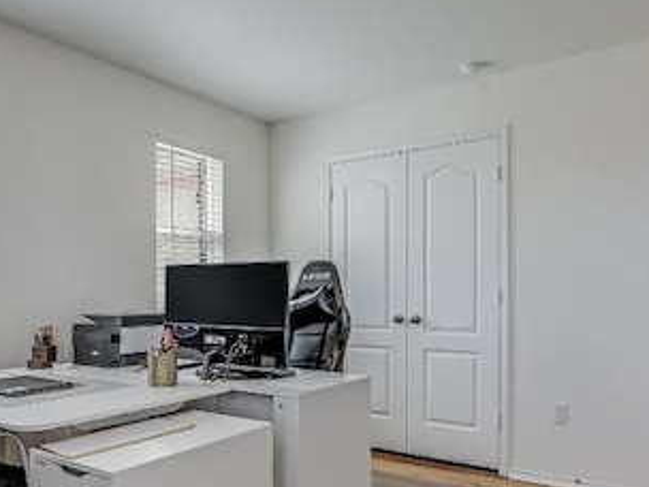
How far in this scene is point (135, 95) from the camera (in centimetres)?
361

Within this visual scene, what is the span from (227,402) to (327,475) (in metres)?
0.50

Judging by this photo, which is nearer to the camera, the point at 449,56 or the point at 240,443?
the point at 240,443

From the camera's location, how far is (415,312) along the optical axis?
388 cm

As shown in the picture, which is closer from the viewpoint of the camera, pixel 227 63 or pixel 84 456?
pixel 84 456

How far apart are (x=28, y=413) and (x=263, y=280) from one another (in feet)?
3.29

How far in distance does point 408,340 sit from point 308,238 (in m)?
1.16

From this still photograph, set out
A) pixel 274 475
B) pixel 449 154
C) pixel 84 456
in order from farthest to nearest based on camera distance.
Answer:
pixel 449 154, pixel 274 475, pixel 84 456

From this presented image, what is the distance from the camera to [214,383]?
7.31ft

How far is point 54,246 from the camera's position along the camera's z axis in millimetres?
3061

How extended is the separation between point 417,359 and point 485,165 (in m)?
1.37

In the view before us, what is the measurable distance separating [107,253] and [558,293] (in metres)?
2.67

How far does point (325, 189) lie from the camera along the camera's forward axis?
4.37m

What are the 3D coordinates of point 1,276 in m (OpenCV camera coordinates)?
(-1.60, 0.18, 2.81)

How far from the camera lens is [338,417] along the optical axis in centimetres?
222

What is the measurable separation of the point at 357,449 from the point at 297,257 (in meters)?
2.34

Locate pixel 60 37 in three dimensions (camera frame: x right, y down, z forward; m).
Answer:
(-1.39, -1.07, 3.13)

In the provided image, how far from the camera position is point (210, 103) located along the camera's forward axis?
415 centimetres

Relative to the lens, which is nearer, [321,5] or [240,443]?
[240,443]

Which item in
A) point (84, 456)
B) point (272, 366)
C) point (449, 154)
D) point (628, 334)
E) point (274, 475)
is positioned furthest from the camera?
point (449, 154)

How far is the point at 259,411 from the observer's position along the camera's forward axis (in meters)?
2.17

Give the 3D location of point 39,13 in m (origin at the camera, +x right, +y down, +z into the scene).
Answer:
(-1.38, -1.10, 2.88)

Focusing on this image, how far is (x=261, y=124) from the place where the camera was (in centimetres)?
464
